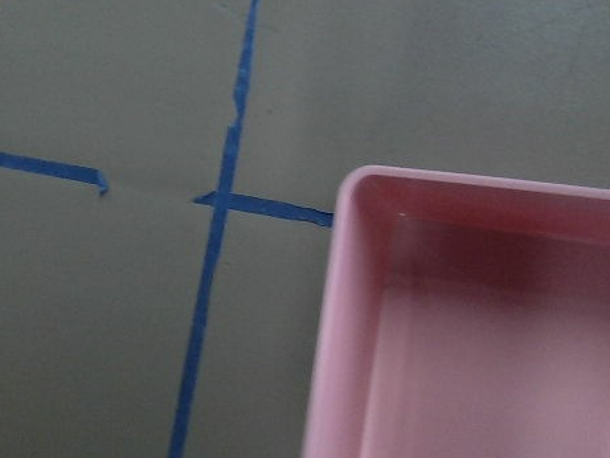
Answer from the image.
[request] Is the distance from the camera to the surface at (531, 338) greater than the distance to the surface at (151, 347)?
[reply] No
[request] dist the surface at (82, 430) to the surface at (151, 347), in cm?
[reply] ~7.5 cm
[request] Please tell me the depth of the surface at (533, 405) as seen from the camera. Measure in cm.
[reply] ~33.1 cm
[request] Is the surface at (82, 430) set back farther from the camera than the surface at (588, 207)?
[reply] Yes
[request] What's the depth of the surface at (348, 31) in this frame, in cm?
[reply] ~37.7 cm
[request] how far away is the surface at (410, 252) from the camera in this shot
Measure in cm.
[reply] ~35.3 cm
[request] How far is the surface at (588, 207) located from the surface at (348, 31), in cm?
[reply] ~18.5 cm
